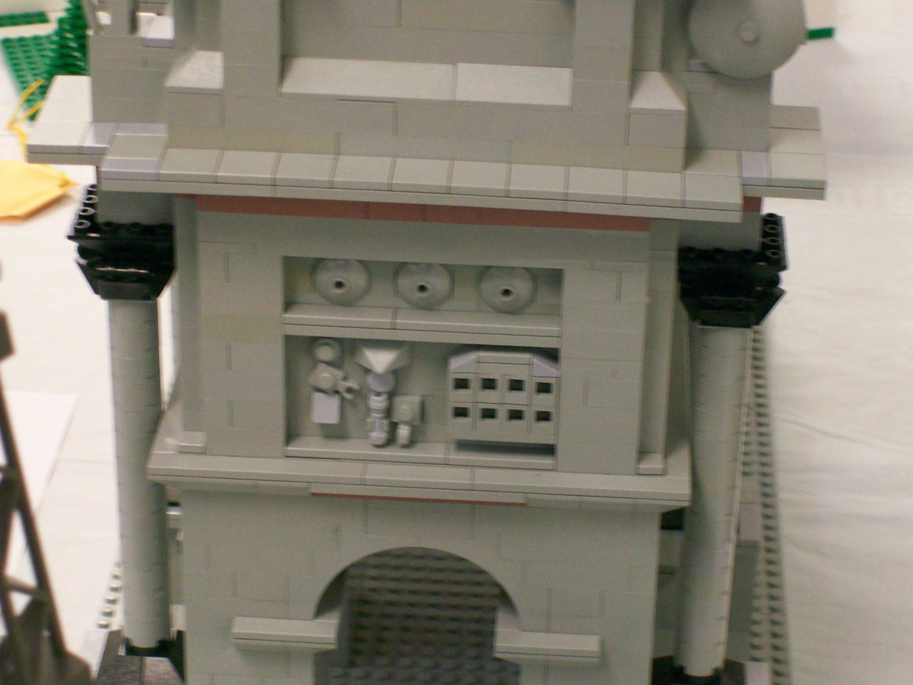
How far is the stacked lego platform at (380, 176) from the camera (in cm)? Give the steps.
Opposite edges: (34, 131), (826, 166)
Actual size ≈ 22.6 cm
Apparent size = sqrt((826 - 34)^2 + (166 - 131)^2) = 793 px
Focal length ≈ 2850 px
Depth = focal length * actual size / apparent size = 2850 * 22.6 / 793 = 81.2 cm
